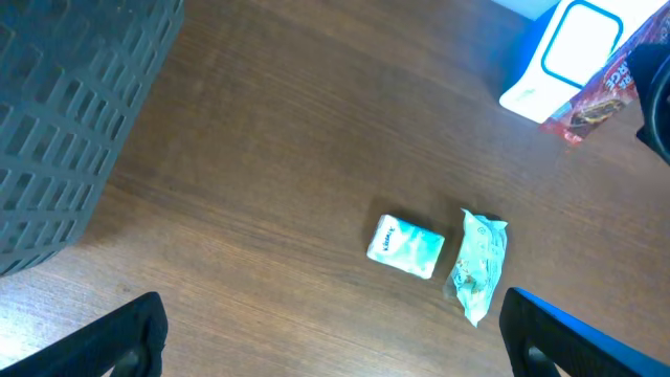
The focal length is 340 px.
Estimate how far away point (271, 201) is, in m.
0.40
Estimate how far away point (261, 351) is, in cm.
37.7
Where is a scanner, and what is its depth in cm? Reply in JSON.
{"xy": [555, 63], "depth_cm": 39.3}
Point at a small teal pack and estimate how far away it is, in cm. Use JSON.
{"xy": [407, 246], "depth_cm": 38.4}
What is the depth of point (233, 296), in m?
0.38
